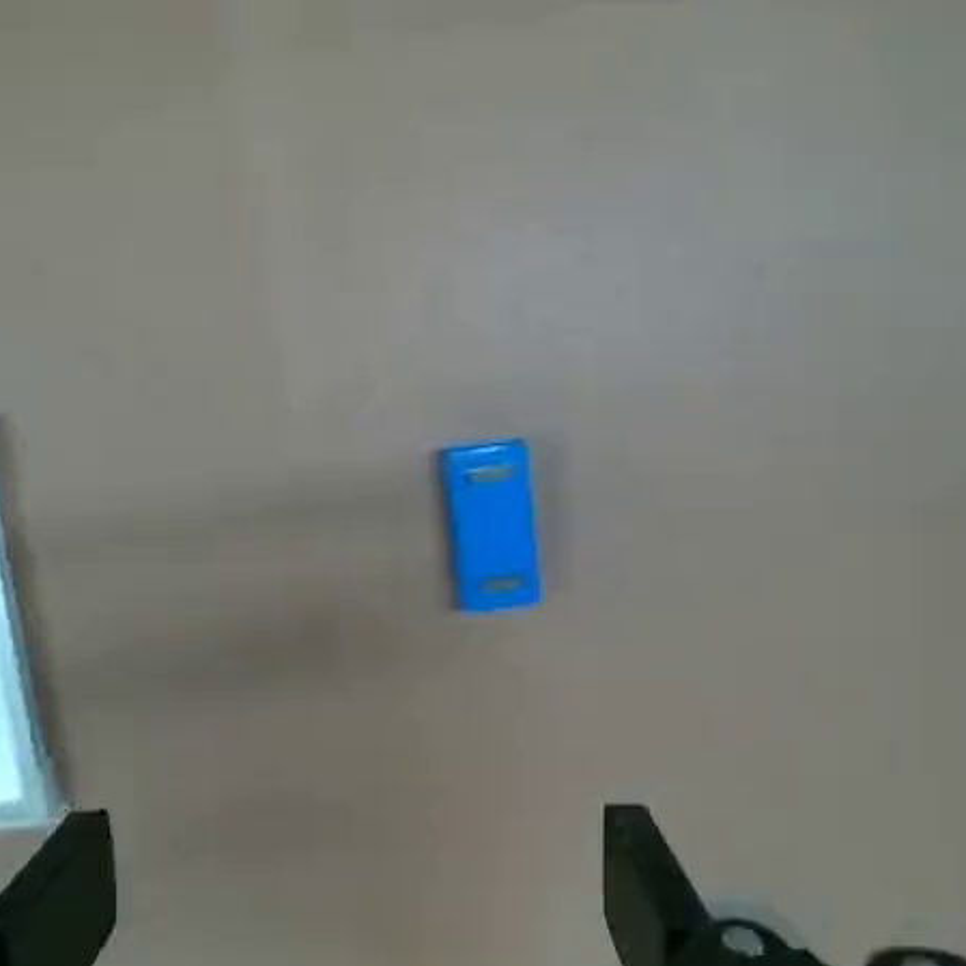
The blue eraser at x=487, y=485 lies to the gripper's right.
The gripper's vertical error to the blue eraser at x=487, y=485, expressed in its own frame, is 1.3 inches up.
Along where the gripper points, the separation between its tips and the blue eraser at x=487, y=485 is 14.9 inches.
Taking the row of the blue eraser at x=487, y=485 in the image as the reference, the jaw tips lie below it.
